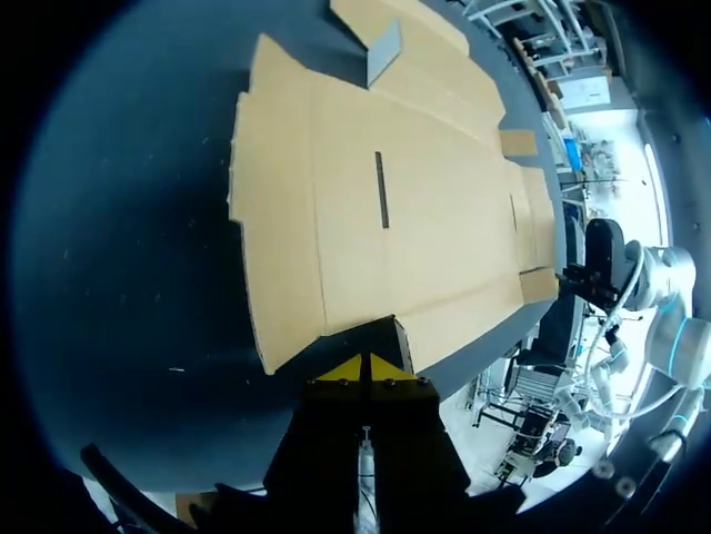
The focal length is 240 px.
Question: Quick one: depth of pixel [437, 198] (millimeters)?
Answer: That's 147 millimeters.

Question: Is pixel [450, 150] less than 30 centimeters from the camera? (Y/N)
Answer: Y

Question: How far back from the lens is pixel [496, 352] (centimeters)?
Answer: It's roughly 21.3 centimeters from the lens.

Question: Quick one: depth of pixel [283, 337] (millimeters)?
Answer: Maybe 95 millimeters.

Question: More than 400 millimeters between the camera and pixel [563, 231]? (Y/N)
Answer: Y

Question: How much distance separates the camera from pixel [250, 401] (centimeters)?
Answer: 8.6 centimeters from the camera.

